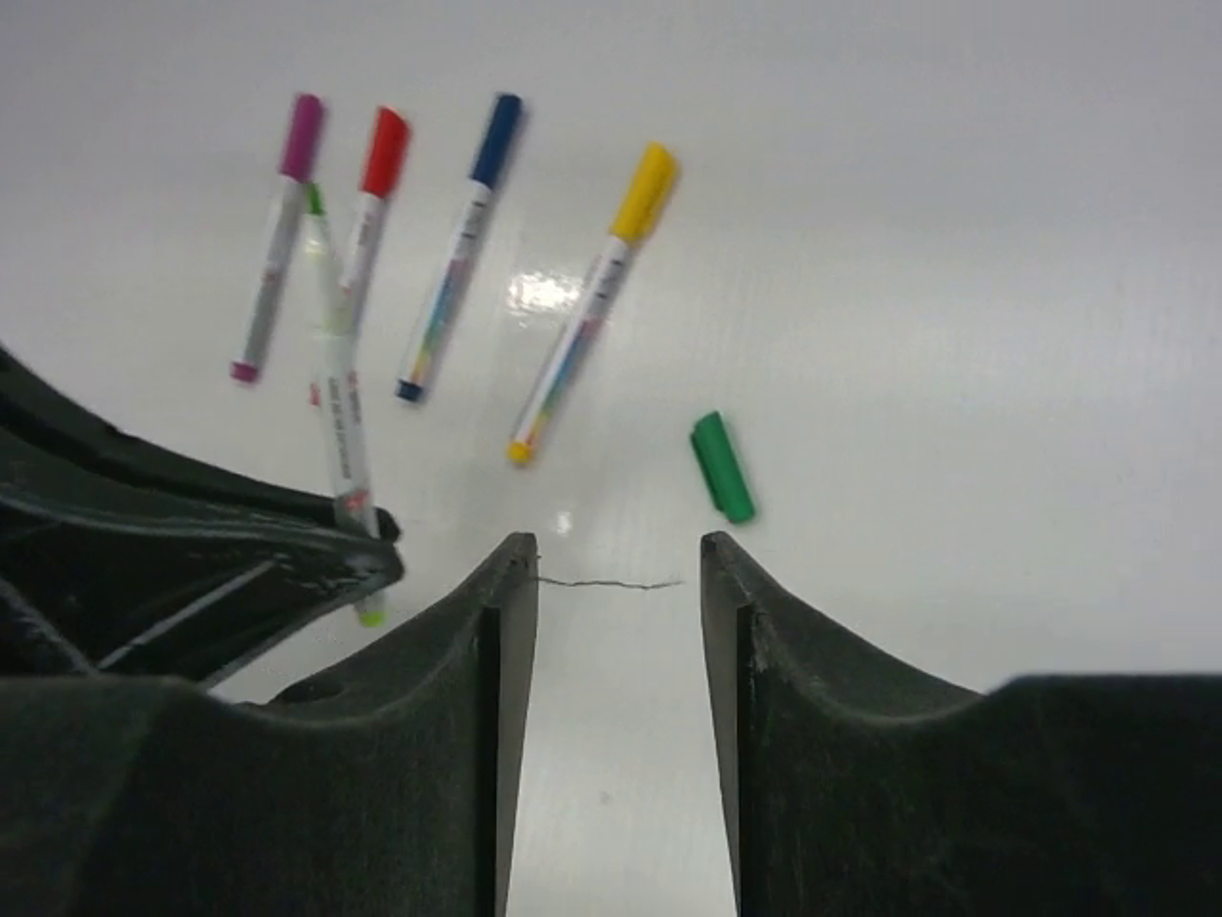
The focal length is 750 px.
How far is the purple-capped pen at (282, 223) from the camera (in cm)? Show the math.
True size ≈ 14.1 cm
Endpoints: (244, 380), (313, 96)
Size in the image = √((313 - 244)² + (380 - 96)²) = 292 px
Distance = focal length · true size / size in the image = 750 · 14.1 / 292 = 36.2 cm
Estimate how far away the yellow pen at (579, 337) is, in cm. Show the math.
True size ≈ 14.1 cm
Endpoints: (519, 465), (667, 151)
Size in the image = √((667 - 519)² + (465 - 151)²) = 347 px
Distance = focal length · true size / size in the image = 750 · 14.1 / 347 = 30.5 cm
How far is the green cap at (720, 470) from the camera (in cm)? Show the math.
True size ≈ 4.1 cm
Endpoints: (702, 420), (740, 522)
Size in the image = √((740 - 702)² + (522 - 420)²) = 109 px
Distance = focal length · true size / size in the image = 750 · 4.1 / 109 = 28.2 cm
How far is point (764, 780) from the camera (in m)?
0.08
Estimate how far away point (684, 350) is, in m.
0.30
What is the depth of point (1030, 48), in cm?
27.7
